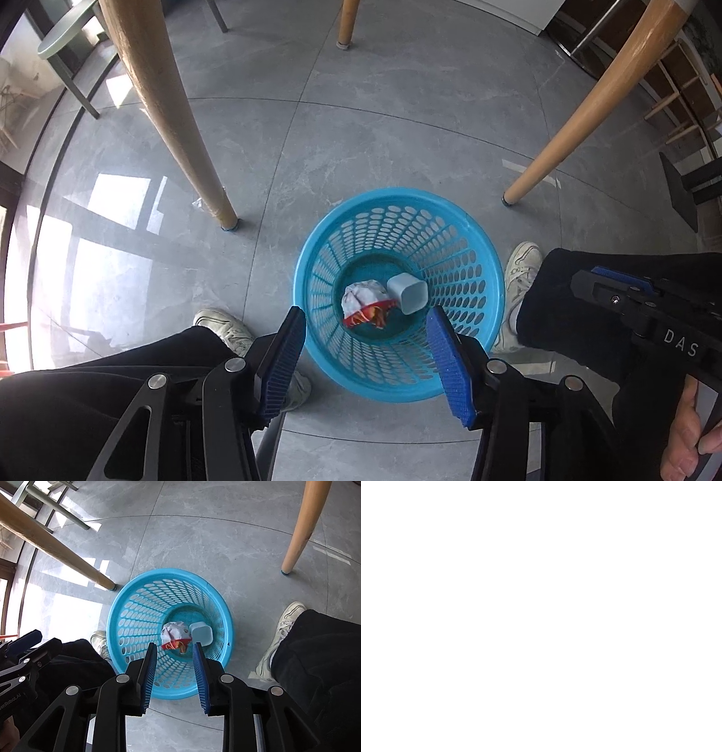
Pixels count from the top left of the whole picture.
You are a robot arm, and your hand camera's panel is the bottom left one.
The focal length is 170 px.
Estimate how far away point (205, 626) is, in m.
0.49
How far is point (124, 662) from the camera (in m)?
0.36
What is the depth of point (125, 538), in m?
0.70
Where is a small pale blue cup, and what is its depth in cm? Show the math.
Location: (201, 635)
Edges: (191, 636), (212, 631)
Span in pixels = sqrt((212 - 191)^2 + (636 - 631)^2) = 22 px
Physical span ≈ 6.7 cm
Distance from the camera = focal length * physical span / span in pixels = 170 * 6.7 / 22 = 51.8 cm
